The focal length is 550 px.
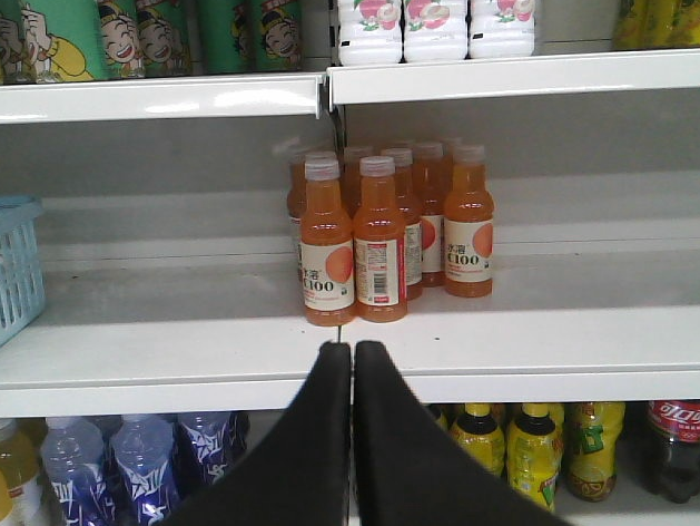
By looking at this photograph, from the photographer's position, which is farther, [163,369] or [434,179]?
[434,179]

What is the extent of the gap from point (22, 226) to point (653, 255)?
873mm

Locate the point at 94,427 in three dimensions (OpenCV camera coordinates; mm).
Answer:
(-319, 205, 698)

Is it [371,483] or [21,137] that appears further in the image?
[21,137]

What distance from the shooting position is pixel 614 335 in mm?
616

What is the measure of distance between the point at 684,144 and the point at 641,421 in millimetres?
413

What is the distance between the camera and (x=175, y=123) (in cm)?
81.7

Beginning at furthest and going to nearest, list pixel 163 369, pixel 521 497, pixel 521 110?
pixel 521 110 → pixel 163 369 → pixel 521 497

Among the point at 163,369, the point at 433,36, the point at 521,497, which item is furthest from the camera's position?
the point at 163,369

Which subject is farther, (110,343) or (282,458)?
(110,343)

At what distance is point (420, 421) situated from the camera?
8.5cm

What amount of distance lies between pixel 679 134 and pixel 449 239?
396mm

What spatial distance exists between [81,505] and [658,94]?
0.95 meters

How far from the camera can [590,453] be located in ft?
2.47

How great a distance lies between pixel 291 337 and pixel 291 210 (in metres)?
0.20

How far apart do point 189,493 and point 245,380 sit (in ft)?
1.02

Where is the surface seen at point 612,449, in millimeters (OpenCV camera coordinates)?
(353, 251, 755)

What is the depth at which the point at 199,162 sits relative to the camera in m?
0.84

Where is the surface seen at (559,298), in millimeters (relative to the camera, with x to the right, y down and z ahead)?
(270, 45, 716)

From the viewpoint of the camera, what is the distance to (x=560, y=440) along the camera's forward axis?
26.66 inches

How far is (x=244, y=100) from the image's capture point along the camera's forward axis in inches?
18.23

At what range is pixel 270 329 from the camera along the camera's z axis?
66.9 cm

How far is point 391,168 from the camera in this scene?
62.6cm
